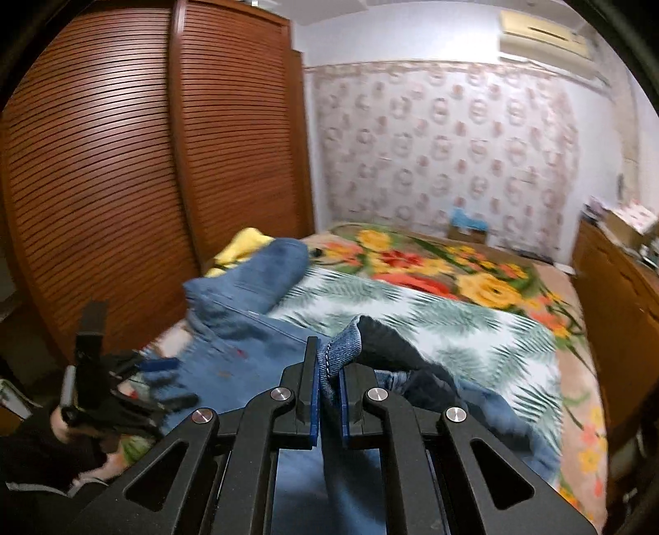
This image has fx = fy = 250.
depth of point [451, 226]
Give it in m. 1.74 m
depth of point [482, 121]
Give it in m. 1.34 m
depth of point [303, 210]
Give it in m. 1.39 m
